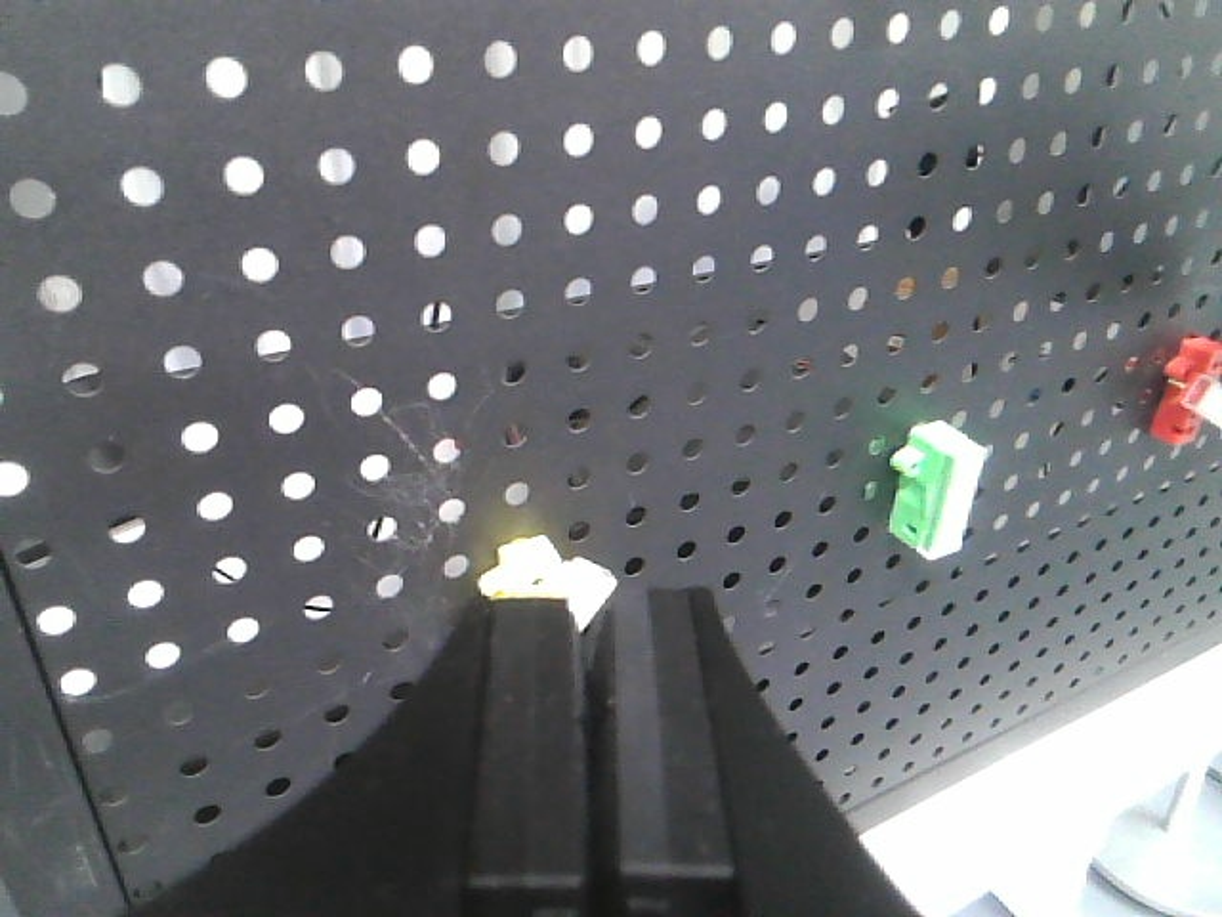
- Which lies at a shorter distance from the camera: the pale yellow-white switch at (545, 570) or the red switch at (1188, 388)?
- In this photo, of the pale yellow-white switch at (545, 570) and the red switch at (1188, 388), the one closer to the camera is the pale yellow-white switch.
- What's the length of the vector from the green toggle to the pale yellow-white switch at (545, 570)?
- The vector from the green toggle to the pale yellow-white switch at (545, 570) has a length of 11.3 centimetres.
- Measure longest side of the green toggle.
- The object referred to as the green toggle is roughly 3.7 centimetres long.
